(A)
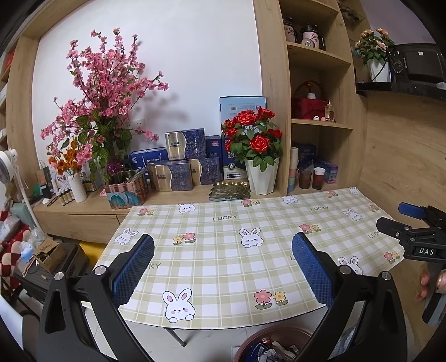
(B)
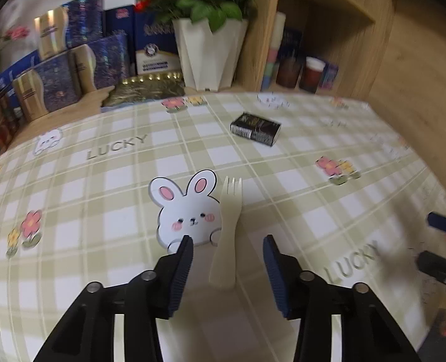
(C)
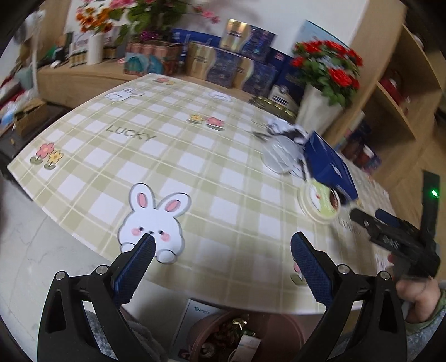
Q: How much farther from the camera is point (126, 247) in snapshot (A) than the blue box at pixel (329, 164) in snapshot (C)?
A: 24.5 centimeters.
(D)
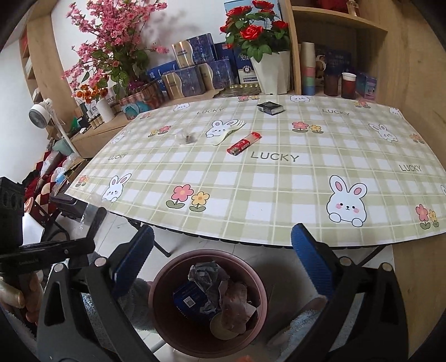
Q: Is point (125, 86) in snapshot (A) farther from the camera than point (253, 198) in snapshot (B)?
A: Yes.
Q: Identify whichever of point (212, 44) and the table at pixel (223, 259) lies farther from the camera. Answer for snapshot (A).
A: Point (212, 44).
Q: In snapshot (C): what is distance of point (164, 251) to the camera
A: Approx. 15.7 centimeters.
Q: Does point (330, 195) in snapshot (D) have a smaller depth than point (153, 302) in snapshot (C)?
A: Yes.
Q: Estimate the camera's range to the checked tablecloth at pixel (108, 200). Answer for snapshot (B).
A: Approx. 17.8 centimeters.
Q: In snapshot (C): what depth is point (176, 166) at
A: Approx. 23.6 centimeters.
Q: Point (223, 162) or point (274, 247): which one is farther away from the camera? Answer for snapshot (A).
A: Point (223, 162).
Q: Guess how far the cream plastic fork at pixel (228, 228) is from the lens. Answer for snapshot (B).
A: Approx. 17.1 centimeters.
